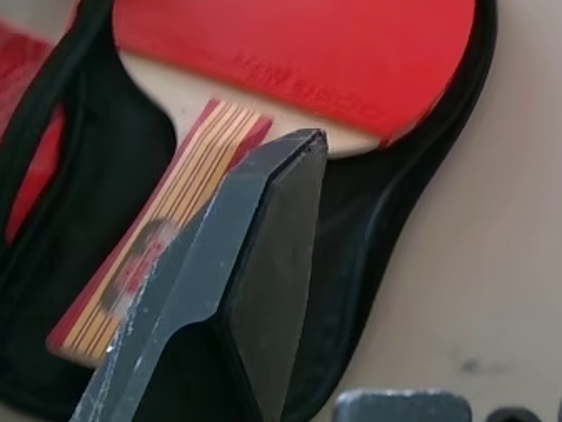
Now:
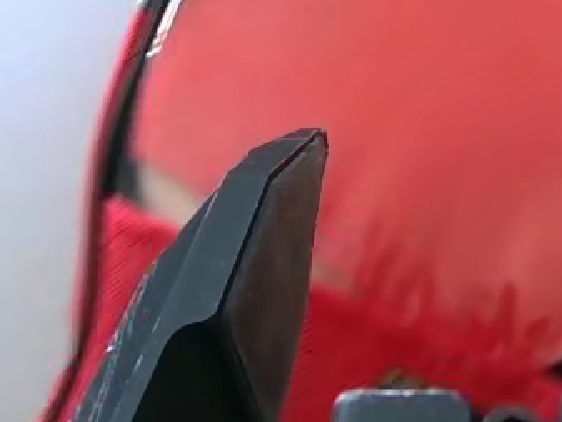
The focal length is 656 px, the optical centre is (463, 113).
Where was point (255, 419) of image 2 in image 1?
on the gripper
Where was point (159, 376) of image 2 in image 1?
on the gripper
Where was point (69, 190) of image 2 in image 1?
out of view
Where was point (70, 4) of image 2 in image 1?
out of view
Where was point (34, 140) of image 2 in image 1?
out of view
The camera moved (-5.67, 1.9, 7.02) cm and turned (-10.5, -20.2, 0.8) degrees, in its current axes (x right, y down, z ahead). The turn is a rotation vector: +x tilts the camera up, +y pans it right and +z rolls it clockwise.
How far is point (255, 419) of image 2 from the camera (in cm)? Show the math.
Same point in image 1: it moves with the camera, so can't triangulate
Depth ≈ 8.6 cm
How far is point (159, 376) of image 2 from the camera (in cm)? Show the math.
Same point in image 1: it moves with the camera, so can't triangulate
Depth ≈ 7.1 cm
